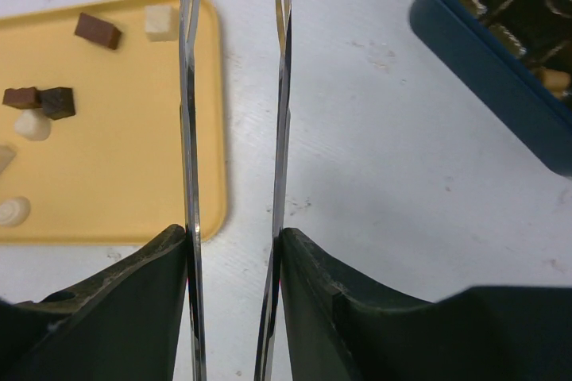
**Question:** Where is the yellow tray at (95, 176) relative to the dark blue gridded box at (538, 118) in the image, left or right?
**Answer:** left

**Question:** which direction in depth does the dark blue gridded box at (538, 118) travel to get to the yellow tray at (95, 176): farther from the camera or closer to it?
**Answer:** farther

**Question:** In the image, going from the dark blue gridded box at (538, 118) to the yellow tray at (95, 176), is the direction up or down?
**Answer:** down

